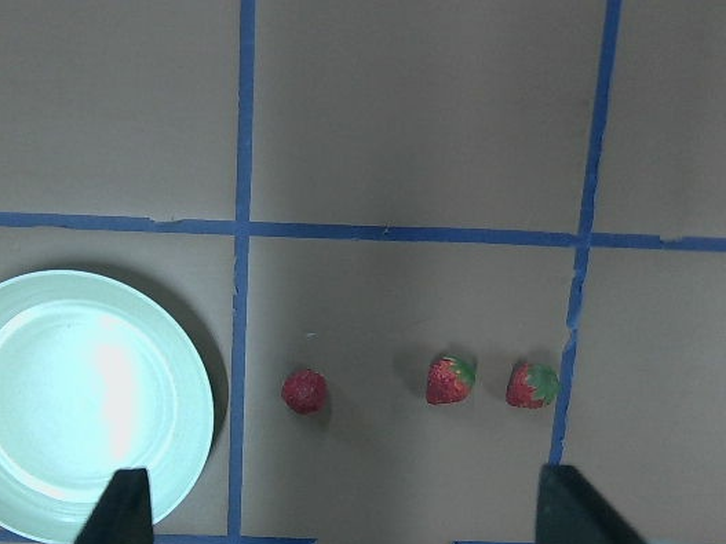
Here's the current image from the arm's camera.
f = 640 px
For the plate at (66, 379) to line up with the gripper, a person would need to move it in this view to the right.
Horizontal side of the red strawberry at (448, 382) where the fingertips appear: left
